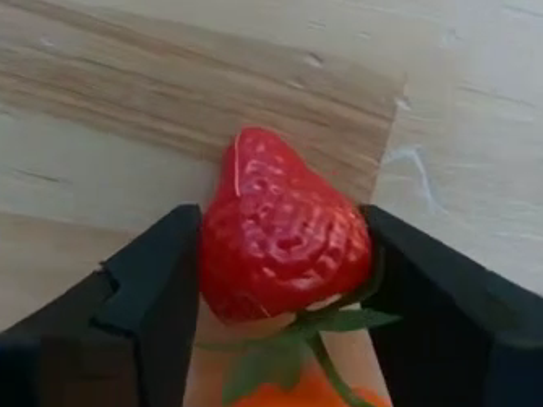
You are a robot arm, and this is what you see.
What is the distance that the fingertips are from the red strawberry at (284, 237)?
2.1 cm.
